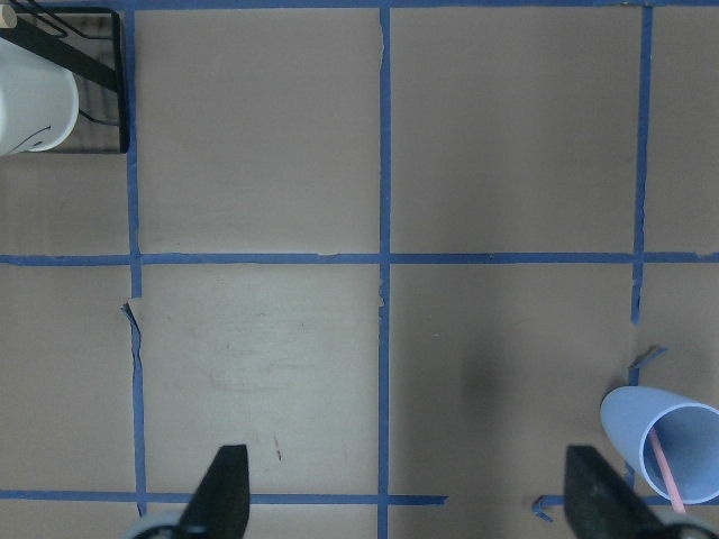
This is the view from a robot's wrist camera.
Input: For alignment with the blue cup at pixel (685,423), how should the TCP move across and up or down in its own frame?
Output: right 27.8 cm and down 11.2 cm
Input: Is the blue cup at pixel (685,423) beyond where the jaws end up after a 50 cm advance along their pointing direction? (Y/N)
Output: N
